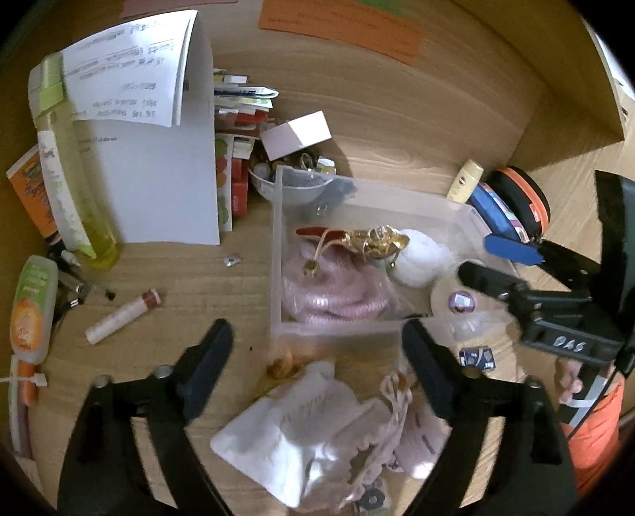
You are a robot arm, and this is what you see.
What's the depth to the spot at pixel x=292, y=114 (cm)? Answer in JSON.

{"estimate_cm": 28}

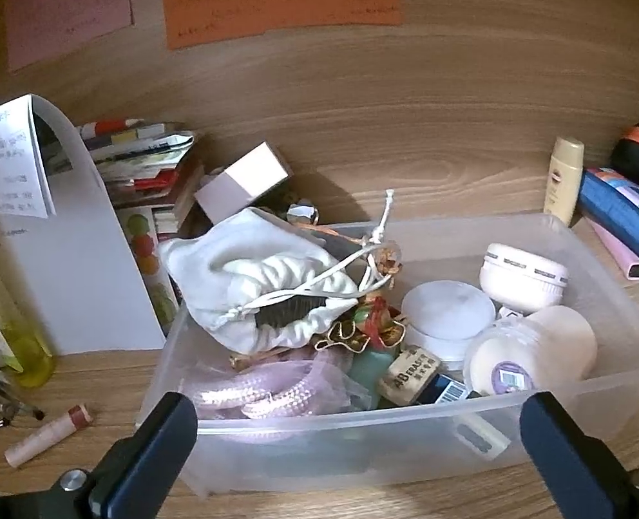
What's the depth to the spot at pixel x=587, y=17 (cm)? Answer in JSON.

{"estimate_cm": 29}

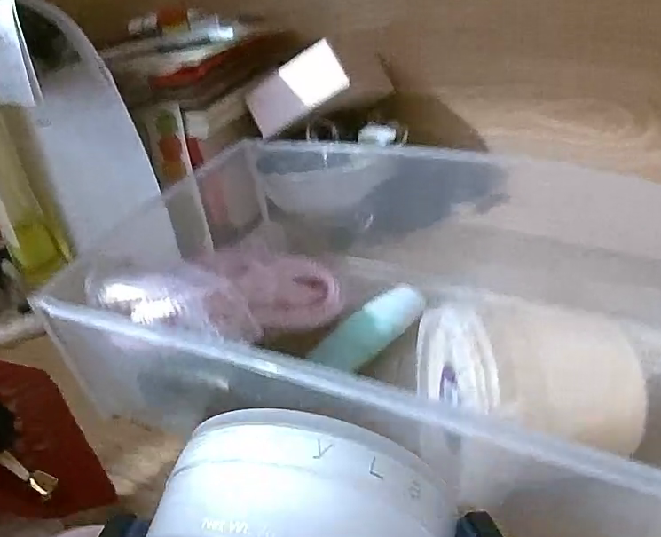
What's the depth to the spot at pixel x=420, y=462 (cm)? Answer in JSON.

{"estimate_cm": 10}

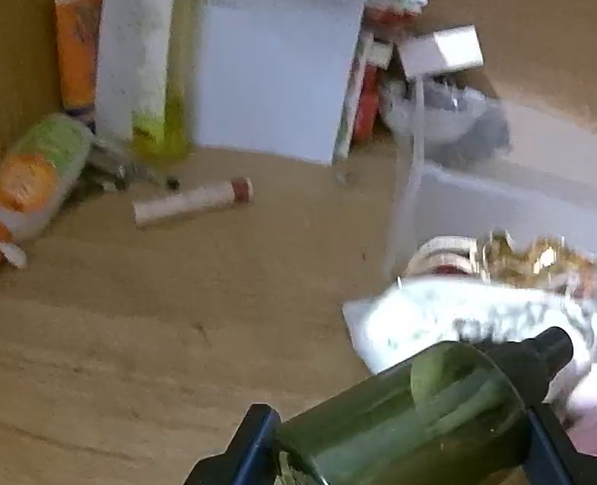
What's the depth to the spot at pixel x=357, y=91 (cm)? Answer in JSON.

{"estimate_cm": 37}

